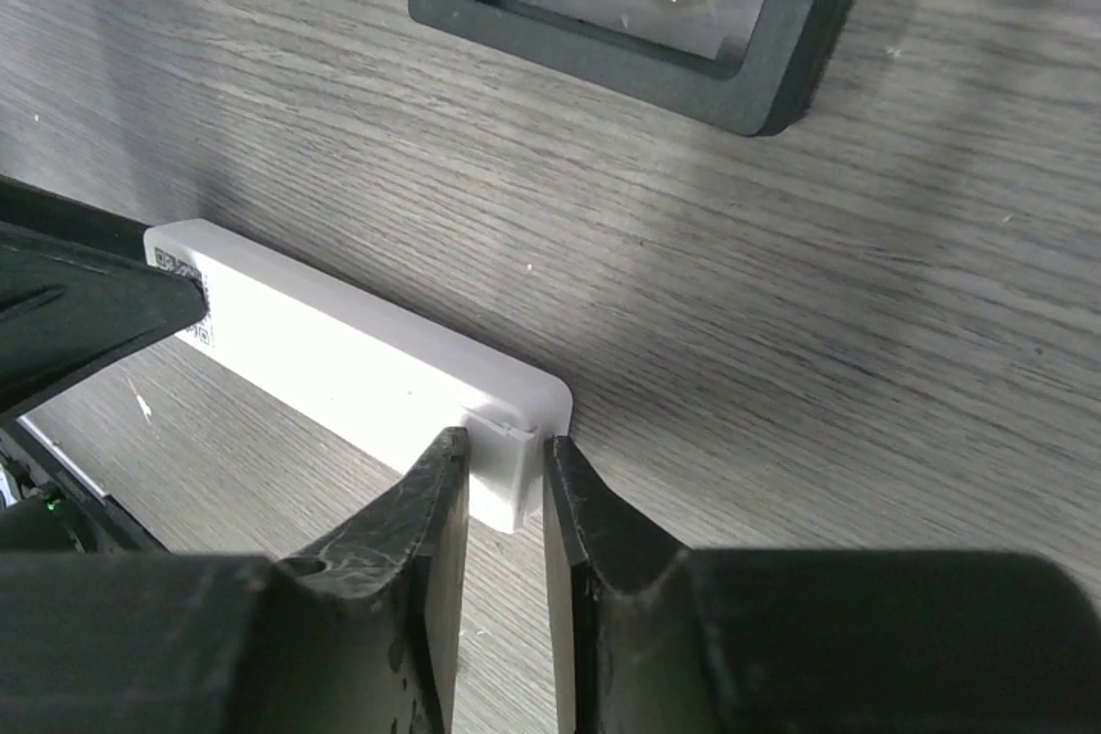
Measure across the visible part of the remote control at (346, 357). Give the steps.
Actual size ≈ 3.9 cm
Edge pixels: (317, 422), (374, 297)
Size in pixels = sqrt((374 - 317)^2 + (422 - 297)^2) = 137 px
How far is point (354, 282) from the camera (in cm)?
18.6
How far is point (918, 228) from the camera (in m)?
0.103
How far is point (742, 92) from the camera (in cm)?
9.1
